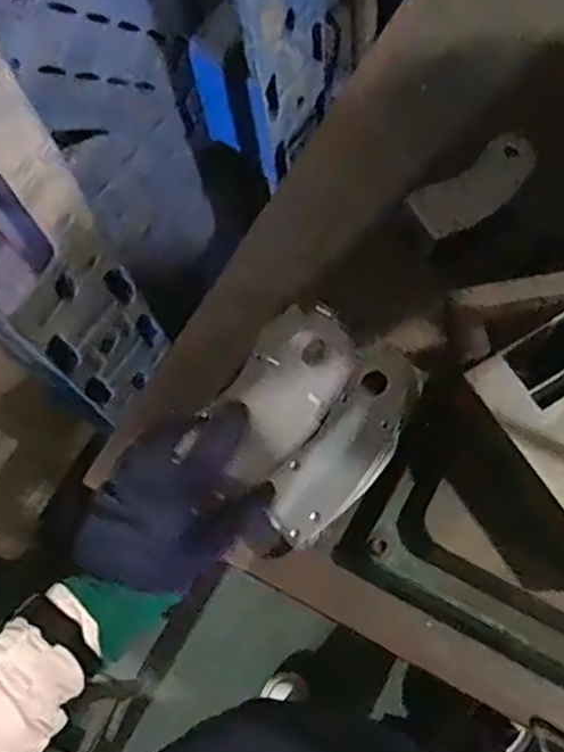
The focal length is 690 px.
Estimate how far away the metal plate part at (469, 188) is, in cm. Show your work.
Edge pixels: (416, 226), (533, 149)
Physical span ~ 14.6 cm
Span in pixels = sqrt((533 - 416)**2 + (226 - 149)**2) = 140 px
Distance from the camera = focal length * physical span / span in pixels = 690 * 14.6 / 140 = 72.0 cm
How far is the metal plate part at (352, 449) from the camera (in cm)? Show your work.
Edge pixels: (410, 361), (269, 552)
Physical span ~ 20.2 cm
Span in pixels = sqrt((410 - 269)**2 + (552 - 361)**2) = 237 px
Distance from the camera = focal length * physical span / span in pixels = 690 * 20.2 / 237 = 58.8 cm
